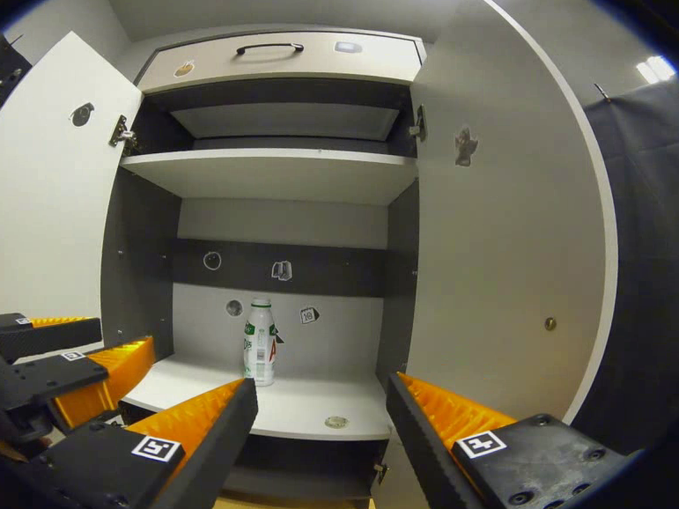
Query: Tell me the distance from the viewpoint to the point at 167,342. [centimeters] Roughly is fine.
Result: 51cm
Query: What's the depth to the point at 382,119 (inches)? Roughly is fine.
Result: 19in
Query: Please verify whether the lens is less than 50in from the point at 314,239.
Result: yes
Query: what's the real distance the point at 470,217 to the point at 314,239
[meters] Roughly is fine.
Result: 0.38m
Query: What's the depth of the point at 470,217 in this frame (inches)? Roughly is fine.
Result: 9in
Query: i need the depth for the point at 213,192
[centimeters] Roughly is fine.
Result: 52cm
